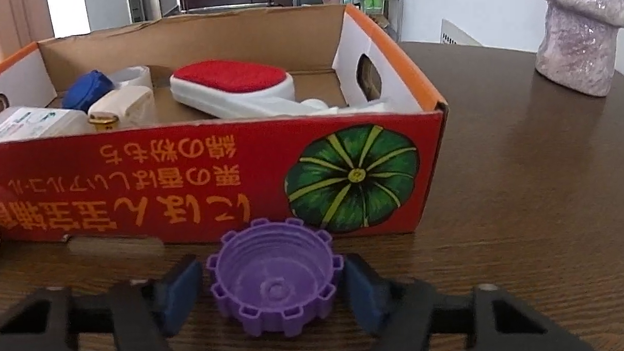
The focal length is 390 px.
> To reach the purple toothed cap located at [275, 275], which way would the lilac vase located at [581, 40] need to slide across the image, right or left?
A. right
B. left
B
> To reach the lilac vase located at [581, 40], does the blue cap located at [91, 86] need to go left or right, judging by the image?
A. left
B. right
B
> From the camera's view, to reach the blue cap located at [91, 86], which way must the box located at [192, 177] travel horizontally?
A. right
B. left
B
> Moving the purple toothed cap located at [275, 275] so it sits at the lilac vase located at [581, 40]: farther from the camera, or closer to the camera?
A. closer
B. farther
B
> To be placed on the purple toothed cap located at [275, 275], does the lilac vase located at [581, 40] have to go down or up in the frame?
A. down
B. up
A
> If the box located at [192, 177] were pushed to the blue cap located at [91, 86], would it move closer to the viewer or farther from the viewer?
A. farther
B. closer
A
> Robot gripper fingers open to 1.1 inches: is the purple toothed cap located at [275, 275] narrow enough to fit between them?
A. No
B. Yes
A
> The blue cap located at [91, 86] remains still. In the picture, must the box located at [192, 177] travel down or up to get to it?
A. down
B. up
B
